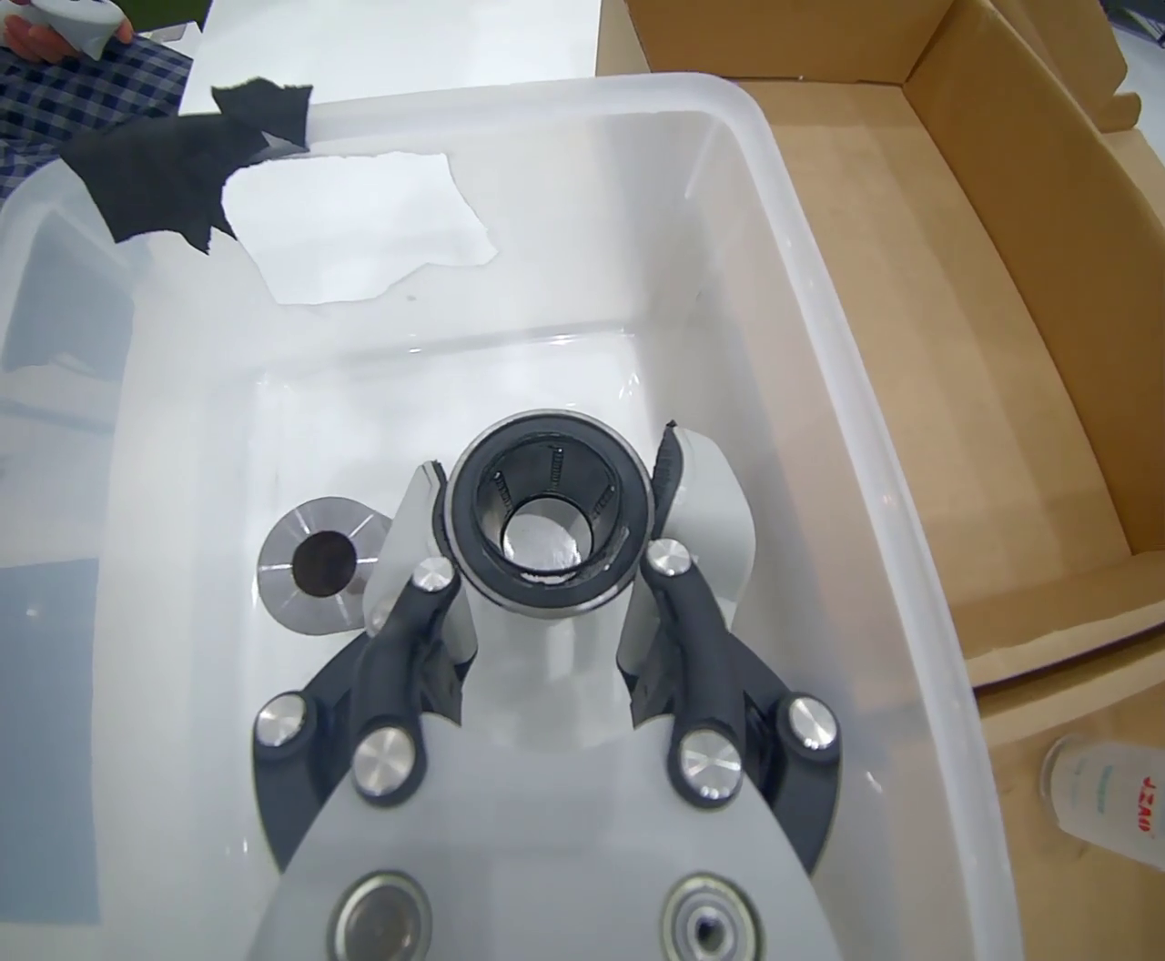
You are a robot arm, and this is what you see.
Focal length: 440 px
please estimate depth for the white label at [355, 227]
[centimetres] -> 13.2
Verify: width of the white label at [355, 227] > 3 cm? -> Yes
